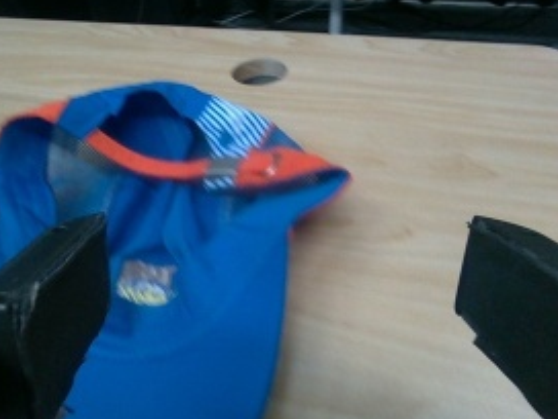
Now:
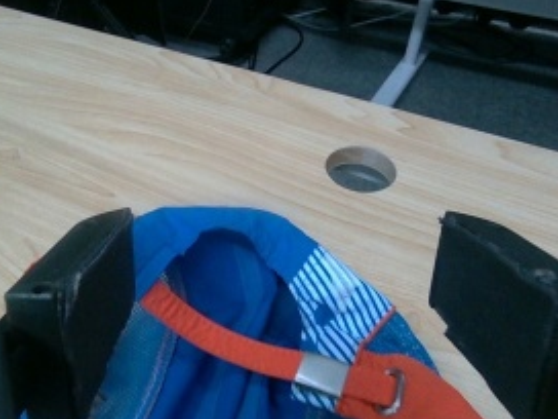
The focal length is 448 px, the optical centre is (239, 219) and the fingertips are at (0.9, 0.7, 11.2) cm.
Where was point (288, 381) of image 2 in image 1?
[200, 176]
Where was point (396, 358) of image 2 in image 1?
[277, 150]
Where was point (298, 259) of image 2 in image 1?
[201, 106]
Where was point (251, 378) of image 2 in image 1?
[176, 189]
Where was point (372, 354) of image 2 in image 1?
[259, 150]
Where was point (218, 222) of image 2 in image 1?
[138, 88]
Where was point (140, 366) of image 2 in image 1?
[94, 199]
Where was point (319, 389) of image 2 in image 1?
[222, 173]
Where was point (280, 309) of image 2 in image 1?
[196, 148]
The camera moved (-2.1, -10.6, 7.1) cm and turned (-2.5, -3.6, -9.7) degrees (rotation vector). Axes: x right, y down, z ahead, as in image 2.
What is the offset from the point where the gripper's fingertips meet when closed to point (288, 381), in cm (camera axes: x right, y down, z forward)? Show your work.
In image 1: (200, 176)
Lens distortion: small
Corrected for the turn = (200, 176) rotated by (2.5, 3.6, 9.7) degrees = (237, 153)
Parallax in y = 153 − 381 = -228 px
Pixels from centre = 153 − 219 = -66 px
Depth = (focal length × move down − pixels from centre × move ahead) ÷ parallax = (448 × (-10.6) − (-66) × 7.1) ÷ (-228) = (-4748.8 − (-468.6)) ÷ (-228) = -4280.2 ÷ (-228) = 18.8 cm
Right of the camera = (x − centre x) × depth ÷ focal length = (288 − 239) × 18.8 ÷ 448 = 2.1 cm
Down from the camera = (y − centre y) × depth ÷ focal length = (381 − 219) × 18.8 ÷ 448 = 6.8 cm
Offset = (right, down, depth) − fingertips = (2.1, 6.8, 18.8) − (0.9, 0.7, 11.2) = (1.2, 6.1, 7.6) cm
Between the fingers? no
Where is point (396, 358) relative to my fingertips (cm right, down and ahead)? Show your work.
In image 1: (277, 150)
Lens distortion: small
Corrected for the turn = (277, 150) rotated by (2.5, 3.6, 9.7) degrees = (319, 139)
Parallax in y = 139 − 358 = -219 px
Pixels from centre = 139 − 219 = -80 px
Depth = (focal length × move down − pixels from centre × move ahead) ÷ parallax = (448 × (-10.6) − (-80) × 7.1) ÷ (-219) = (-4748.8 − (-568)) ÷ (-219) = -4180.8 ÷ (-219) = 19.1 cm
Right of the camera = (x − centre x) × depth ÷ focal length = (396 − 239) × 19.1 ÷ 448 = 6.7 cm
Down from the camera = (y − centre y) × depth ÷ focal length = (358 − 219) × 19.1 ÷ 448 = 5.9 cm
Offset = (right, down, depth) − fingertips = (6.7, 5.9, 19.1) − (0.9, 0.7, 11.2) = (5.8, 5.2, 7.9) cm
Between the fingers? no
